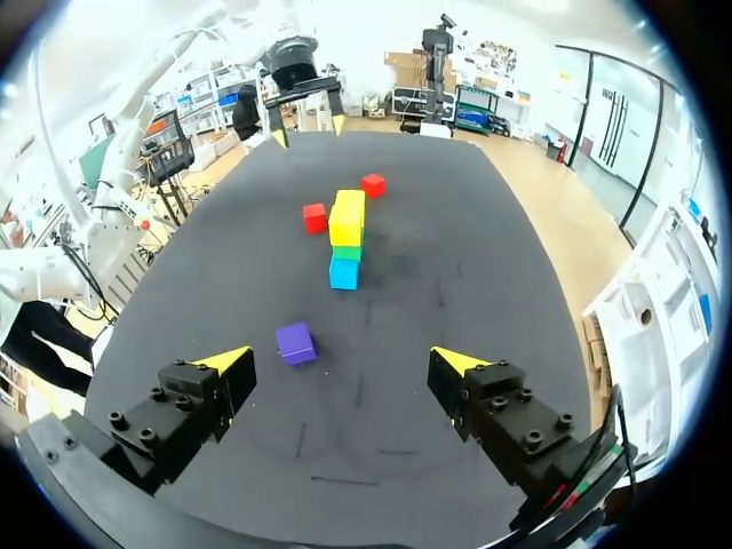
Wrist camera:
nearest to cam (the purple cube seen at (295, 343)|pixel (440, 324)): the purple cube seen at (295, 343)
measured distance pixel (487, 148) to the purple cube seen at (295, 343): 346.9 cm
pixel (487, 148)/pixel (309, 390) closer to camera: pixel (309, 390)
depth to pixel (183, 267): 32.5 cm
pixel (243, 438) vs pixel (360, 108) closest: pixel (243, 438)
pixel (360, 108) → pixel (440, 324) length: 425.3 cm
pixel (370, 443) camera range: 17.0 cm
